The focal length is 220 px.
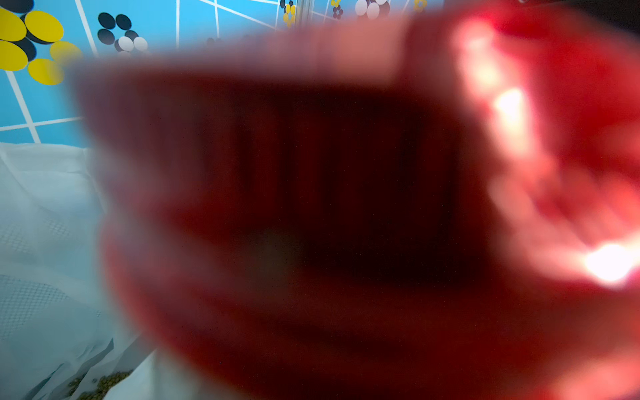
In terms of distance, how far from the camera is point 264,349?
0.054 meters

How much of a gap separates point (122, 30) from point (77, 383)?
1.547ft

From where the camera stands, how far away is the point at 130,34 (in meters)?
0.381

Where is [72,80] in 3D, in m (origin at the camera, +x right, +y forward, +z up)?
(-0.066, 0.056, 0.025)

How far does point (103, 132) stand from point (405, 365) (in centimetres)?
8.5

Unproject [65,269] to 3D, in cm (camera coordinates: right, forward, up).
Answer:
(-25.6, 21.5, -7.4)

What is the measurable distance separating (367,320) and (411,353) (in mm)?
11

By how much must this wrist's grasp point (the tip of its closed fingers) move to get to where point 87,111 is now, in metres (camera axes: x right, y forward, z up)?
(-0.058, -0.042, 0.067)

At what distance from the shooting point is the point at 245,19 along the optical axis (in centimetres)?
55.9

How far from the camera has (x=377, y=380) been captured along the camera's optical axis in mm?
51

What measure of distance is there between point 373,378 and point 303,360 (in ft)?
0.051

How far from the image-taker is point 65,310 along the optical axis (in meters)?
0.234

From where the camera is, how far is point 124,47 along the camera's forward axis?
0.382m

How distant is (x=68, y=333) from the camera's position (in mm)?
248

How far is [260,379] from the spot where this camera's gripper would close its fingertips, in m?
0.041

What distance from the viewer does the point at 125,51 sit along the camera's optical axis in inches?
15.15

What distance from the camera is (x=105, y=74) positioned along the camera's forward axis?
5.2 cm

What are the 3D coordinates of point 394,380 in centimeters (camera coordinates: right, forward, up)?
(1.7, 5.8, -4.7)

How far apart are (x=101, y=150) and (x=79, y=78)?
0.65 inches
